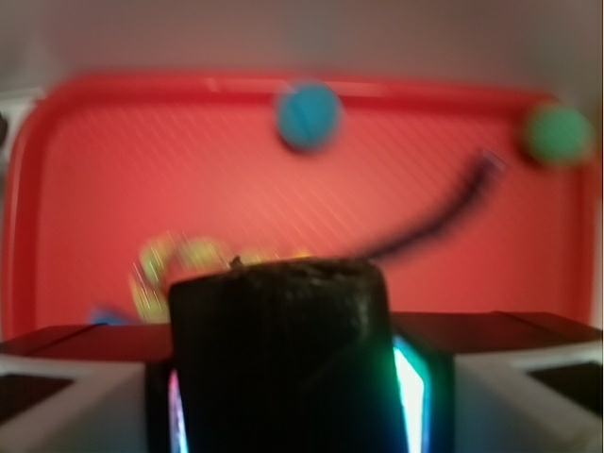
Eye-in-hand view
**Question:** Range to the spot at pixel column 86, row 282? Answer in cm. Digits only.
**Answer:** 20

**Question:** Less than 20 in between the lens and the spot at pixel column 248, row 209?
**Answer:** yes

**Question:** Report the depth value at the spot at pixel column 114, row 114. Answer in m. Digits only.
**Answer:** 0.21

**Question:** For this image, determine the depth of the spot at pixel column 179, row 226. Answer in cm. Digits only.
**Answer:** 20

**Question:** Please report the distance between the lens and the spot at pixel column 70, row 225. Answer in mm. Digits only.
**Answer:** 201

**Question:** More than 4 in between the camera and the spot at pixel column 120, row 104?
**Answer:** yes

